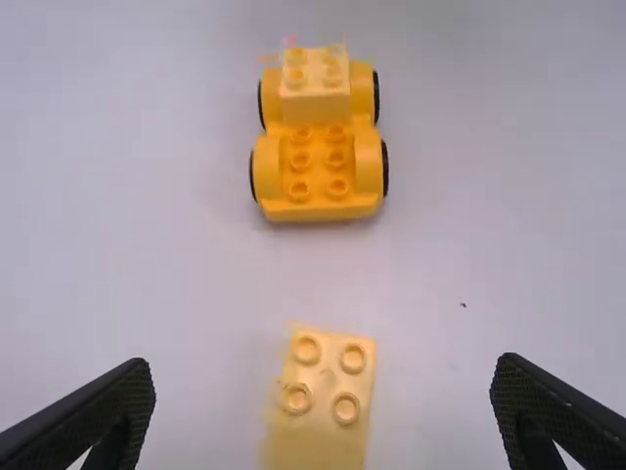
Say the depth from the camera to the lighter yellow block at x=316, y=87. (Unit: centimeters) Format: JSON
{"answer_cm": 17.0}
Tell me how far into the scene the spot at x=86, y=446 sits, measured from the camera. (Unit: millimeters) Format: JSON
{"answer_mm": 70}
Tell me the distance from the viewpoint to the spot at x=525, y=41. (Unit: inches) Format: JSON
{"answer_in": 9.2}
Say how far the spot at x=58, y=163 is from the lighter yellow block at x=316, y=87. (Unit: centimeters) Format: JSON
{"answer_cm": 15.5}
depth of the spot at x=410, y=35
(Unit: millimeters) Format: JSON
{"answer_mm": 243}
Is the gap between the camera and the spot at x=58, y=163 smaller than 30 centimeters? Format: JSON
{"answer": true}
